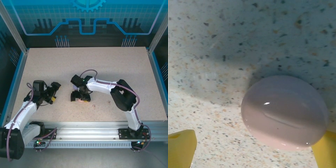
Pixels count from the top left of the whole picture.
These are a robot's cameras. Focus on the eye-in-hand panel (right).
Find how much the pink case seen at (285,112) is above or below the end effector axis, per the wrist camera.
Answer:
That's 2.7 cm up, gripper frame.
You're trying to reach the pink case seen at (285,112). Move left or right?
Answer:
Looks like right.
